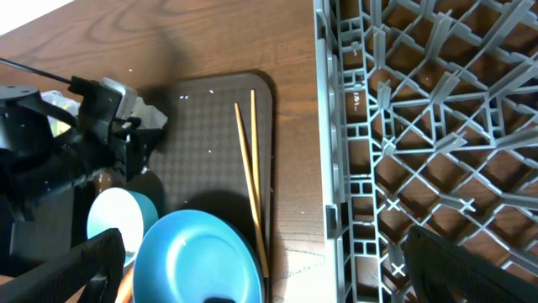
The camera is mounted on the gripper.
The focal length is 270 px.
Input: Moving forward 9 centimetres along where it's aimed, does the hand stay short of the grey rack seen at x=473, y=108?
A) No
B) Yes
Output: B) Yes
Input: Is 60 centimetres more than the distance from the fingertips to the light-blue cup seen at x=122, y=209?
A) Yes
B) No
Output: A) Yes
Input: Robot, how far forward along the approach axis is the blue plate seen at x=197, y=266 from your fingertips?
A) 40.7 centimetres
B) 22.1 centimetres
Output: B) 22.1 centimetres
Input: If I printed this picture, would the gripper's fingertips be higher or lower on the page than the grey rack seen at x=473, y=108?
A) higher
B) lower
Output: B) lower
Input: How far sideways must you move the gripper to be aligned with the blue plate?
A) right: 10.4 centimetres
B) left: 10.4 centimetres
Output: B) left: 10.4 centimetres
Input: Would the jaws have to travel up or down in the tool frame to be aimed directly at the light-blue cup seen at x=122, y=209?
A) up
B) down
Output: B) down
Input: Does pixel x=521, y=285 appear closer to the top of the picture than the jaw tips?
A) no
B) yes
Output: A) no
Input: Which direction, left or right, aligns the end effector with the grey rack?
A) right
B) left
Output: A) right
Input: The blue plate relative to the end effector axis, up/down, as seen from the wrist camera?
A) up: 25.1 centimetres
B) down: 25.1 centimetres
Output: B) down: 25.1 centimetres
